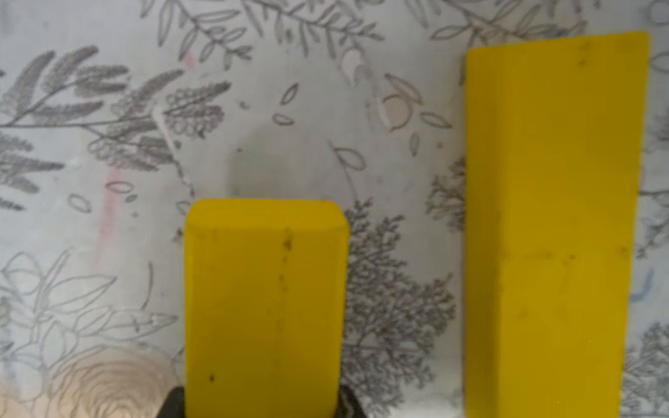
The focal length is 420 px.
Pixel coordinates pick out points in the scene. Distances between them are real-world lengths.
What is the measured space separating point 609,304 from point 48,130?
12.8 cm

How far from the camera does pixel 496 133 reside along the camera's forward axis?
0.296 feet

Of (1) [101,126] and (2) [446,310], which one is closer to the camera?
(1) [101,126]

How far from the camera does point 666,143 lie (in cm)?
11.5

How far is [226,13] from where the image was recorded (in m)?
0.086

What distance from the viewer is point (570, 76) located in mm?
89

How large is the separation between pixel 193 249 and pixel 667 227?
11.7cm

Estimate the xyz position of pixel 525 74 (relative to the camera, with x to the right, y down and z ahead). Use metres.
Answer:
(0.036, -0.024, 0.087)

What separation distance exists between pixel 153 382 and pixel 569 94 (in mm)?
112

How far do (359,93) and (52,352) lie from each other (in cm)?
9.6

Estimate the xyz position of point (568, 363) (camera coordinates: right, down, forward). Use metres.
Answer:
(0.050, 0.031, 0.107)

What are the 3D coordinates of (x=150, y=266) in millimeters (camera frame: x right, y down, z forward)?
(-45, 13, 97)

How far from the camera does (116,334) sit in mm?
100

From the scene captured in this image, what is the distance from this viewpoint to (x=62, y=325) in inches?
3.81

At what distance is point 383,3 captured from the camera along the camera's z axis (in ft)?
0.303

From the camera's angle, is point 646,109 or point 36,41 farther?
point 646,109

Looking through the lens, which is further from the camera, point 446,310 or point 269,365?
point 446,310

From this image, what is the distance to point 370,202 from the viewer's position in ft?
0.341

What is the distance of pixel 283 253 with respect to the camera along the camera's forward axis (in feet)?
0.249

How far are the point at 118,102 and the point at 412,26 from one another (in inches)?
2.65
